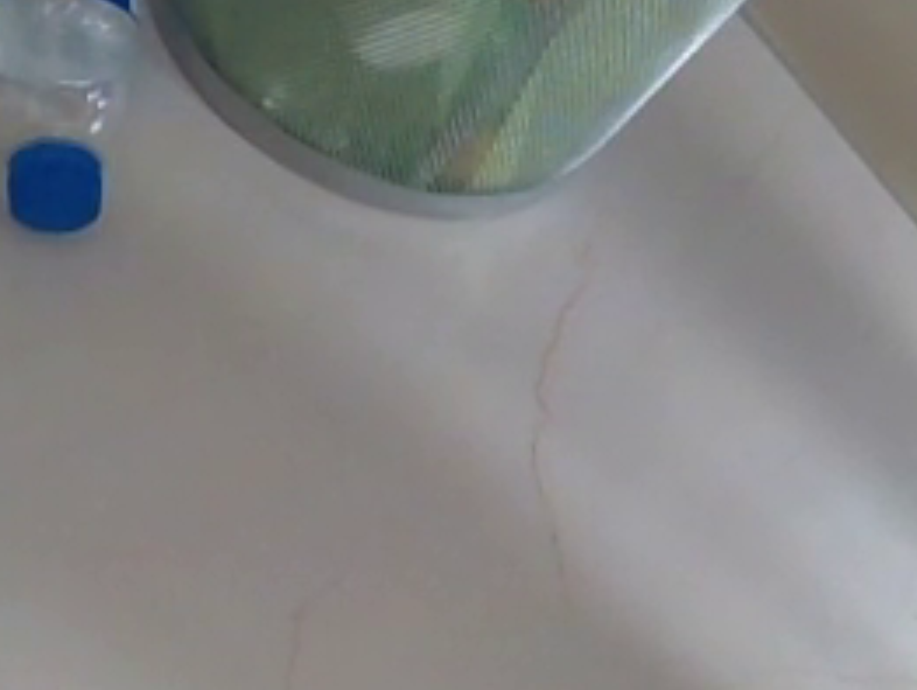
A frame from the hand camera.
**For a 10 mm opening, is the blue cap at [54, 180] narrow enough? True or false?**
false

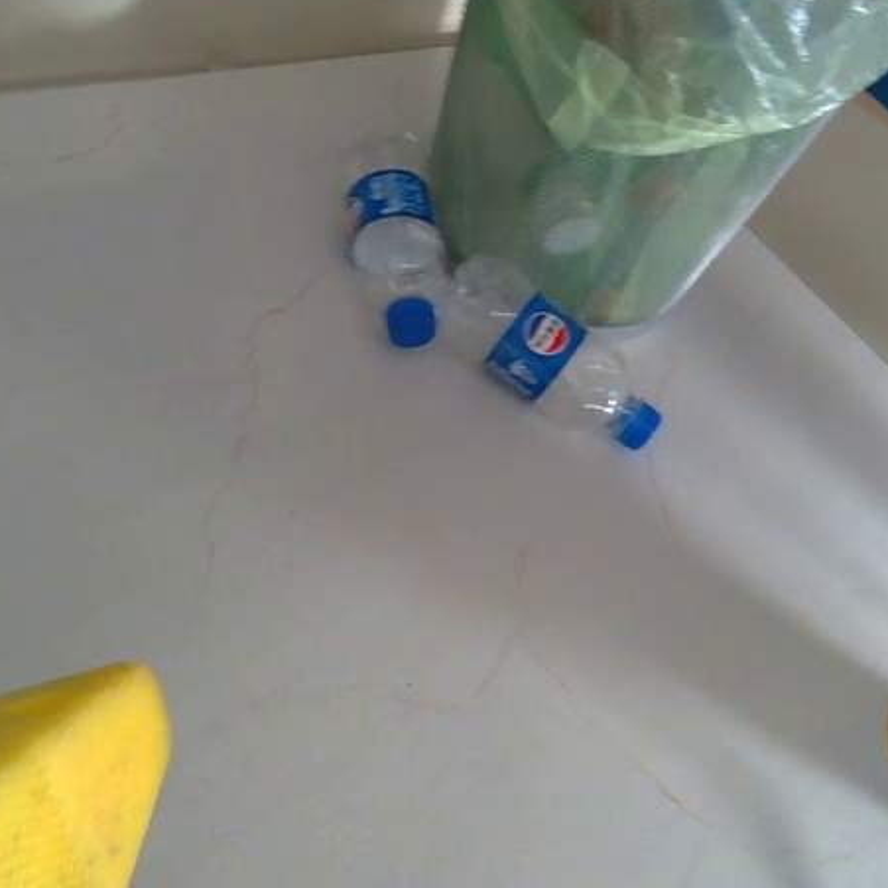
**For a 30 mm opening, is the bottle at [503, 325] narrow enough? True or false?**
false

